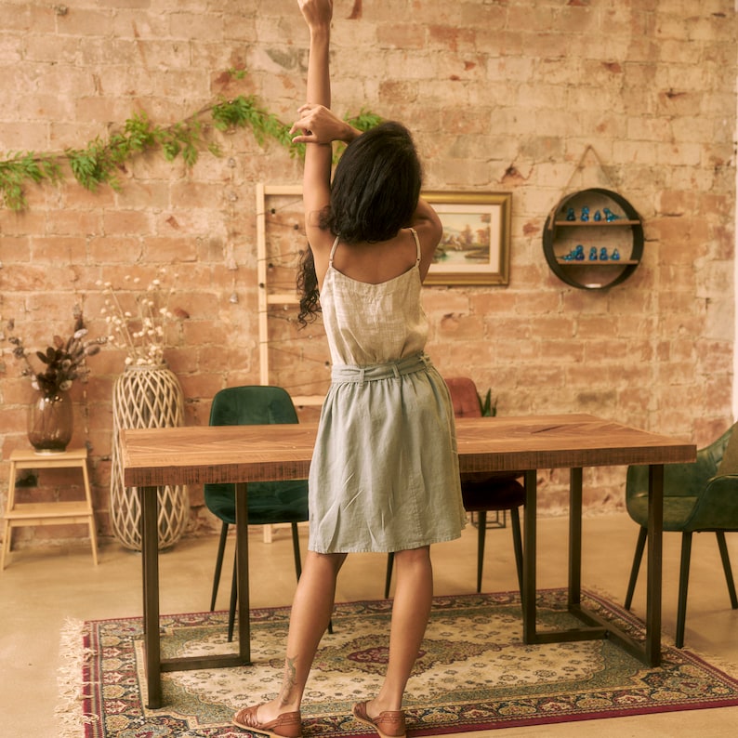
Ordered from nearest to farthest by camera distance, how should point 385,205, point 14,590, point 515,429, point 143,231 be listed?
point 385,205
point 515,429
point 14,590
point 143,231

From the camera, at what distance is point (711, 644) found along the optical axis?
11.0ft

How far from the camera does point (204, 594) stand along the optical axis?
3953 mm

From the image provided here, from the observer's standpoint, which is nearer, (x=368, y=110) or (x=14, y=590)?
(x=14, y=590)

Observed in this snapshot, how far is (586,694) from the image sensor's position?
2895 mm

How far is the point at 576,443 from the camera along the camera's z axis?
3045 millimetres

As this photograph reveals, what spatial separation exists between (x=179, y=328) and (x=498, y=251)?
1790 millimetres

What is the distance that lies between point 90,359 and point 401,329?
8.97ft

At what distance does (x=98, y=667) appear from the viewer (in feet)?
10.2

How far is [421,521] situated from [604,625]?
4.18 ft

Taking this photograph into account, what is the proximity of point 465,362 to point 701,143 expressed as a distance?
6.22 feet

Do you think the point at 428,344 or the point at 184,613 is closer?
the point at 184,613

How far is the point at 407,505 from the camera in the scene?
8.20ft

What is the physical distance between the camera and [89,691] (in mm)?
2924

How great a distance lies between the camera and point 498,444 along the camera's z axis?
302cm

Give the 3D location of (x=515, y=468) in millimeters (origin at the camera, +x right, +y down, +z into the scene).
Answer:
(456, 311, 2906)

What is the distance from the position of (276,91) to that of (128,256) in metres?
1.15

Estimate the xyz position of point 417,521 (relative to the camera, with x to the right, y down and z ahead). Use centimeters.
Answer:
(13, 41, 250)

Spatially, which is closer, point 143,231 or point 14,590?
point 14,590

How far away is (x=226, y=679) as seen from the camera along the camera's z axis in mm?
3008

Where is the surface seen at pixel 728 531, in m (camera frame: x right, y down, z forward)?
(1.26, 0.57, 3.27)

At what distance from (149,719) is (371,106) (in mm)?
3385

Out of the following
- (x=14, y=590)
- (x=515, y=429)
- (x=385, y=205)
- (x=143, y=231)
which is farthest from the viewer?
(x=143, y=231)
